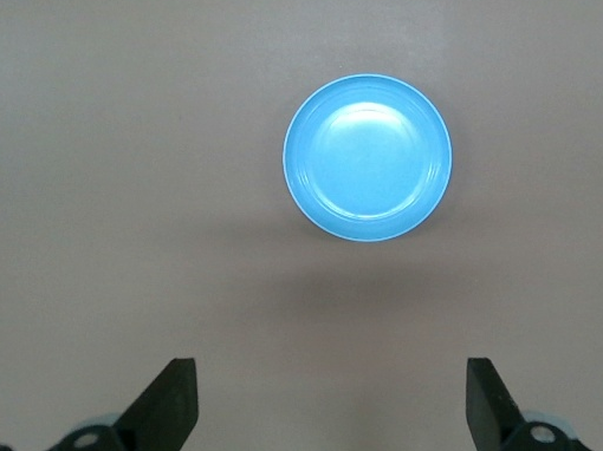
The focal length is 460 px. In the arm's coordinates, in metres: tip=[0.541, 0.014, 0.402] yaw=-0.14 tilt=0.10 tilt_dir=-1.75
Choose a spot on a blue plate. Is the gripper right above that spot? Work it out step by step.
Blue plate: pixel (367, 157)
Spot straight below the gripper: (354, 183)
Offset right in the image ~ 0.015 m
Offset up in the image ~ 0.031 m
Image right, in the arm's axes = (cos(yaw), sin(yaw)) = (cos(-0.14), sin(-0.14)) = (0.990, -0.140)
Image up, in the arm's axes = (-sin(yaw), cos(yaw)) = (0.140, 0.990)
Move = offset right * image right + offset up * image up = 0.015 * (0.990, -0.140) + 0.031 * (0.140, 0.990) = (0.019, 0.029) m
New position = tip + move = (0.541, 0.014) + (0.019, 0.029) = (0.560, 0.043) m
Length of the move = sqrt(0.019**2 + 0.029**2) = 0.035 m
Lined up (within 0.02 m)? 0.035 >= 0.02, so no
